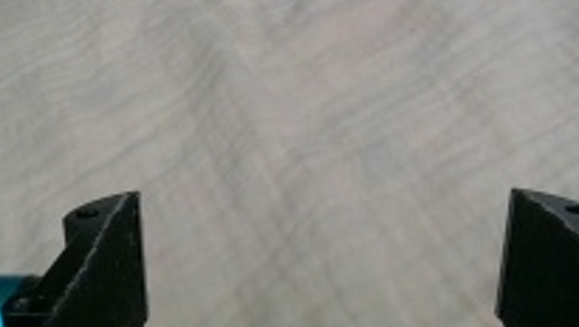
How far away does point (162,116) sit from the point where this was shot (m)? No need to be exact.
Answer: 0.22
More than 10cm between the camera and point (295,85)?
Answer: yep
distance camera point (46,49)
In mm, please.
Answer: 254
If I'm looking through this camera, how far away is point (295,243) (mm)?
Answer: 173
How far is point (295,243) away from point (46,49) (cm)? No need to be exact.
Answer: 15
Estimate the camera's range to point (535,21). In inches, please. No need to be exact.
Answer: 9
